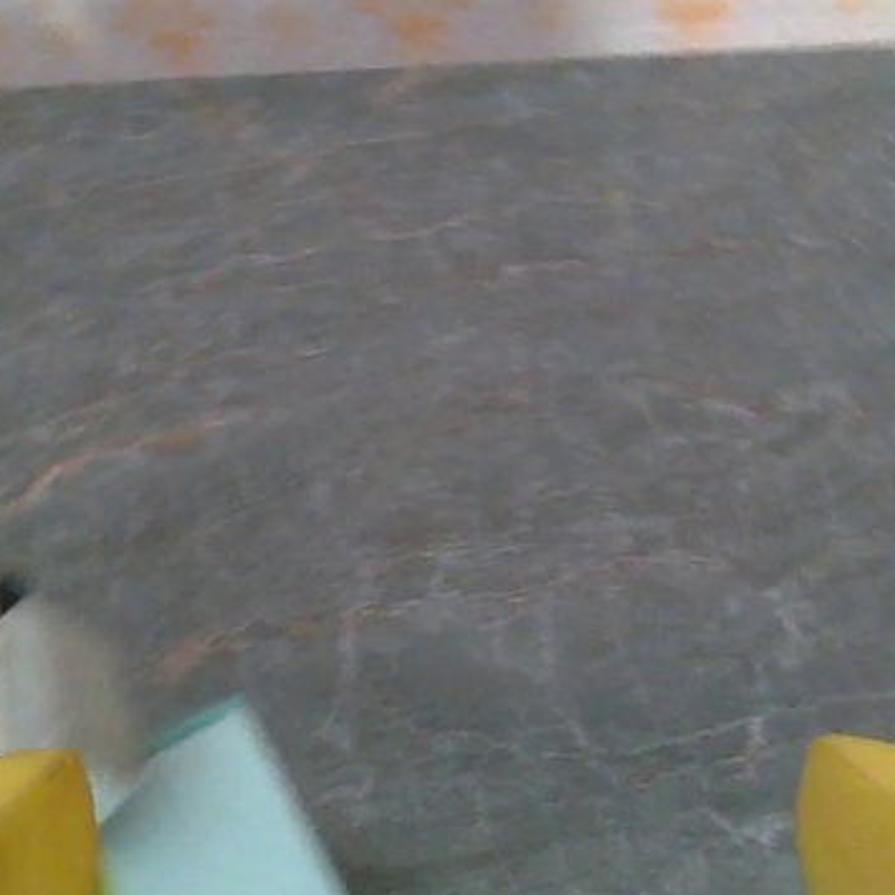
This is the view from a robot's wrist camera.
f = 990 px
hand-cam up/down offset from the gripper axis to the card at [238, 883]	down: 10 cm
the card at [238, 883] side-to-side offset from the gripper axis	left: 4 cm
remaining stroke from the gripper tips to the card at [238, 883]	7 cm
